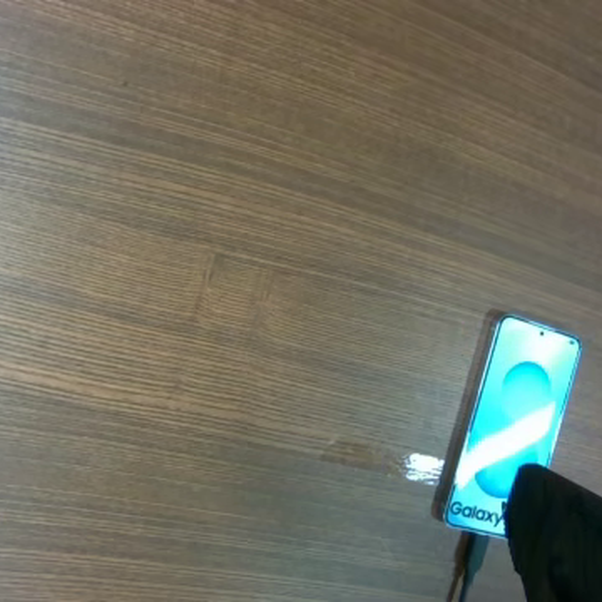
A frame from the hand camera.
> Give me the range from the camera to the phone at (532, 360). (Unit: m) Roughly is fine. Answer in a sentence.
The phone at (532, 360) appears at a camera distance of 0.37m.
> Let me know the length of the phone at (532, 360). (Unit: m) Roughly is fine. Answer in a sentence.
The physical length of the phone at (532, 360) comes to roughly 0.15m.
